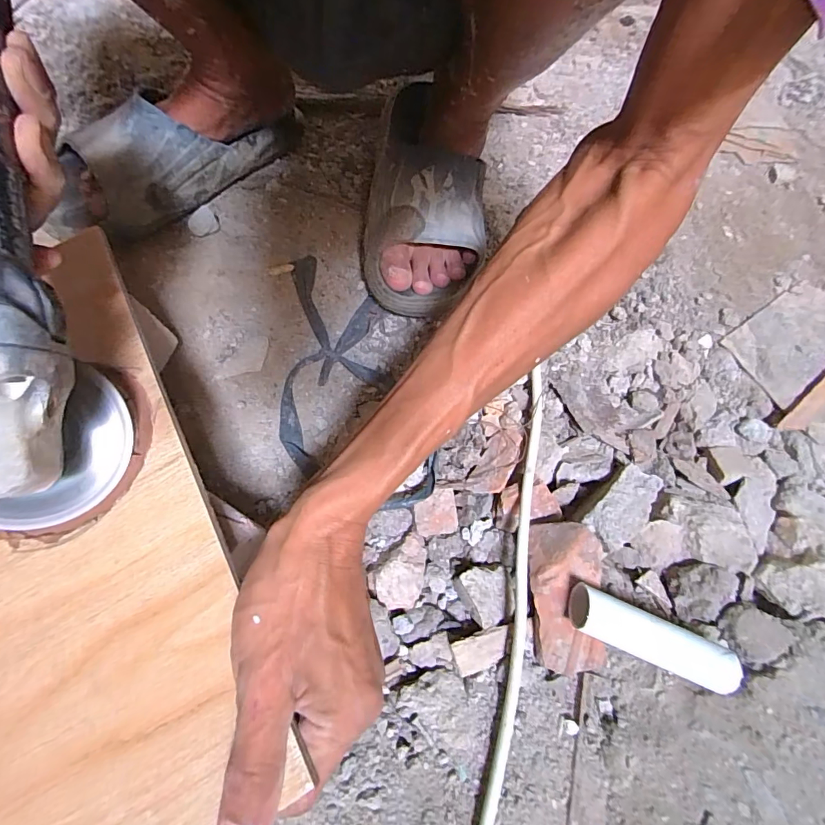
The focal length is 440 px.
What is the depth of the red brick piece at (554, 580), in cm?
34.2
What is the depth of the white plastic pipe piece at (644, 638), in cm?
31.6
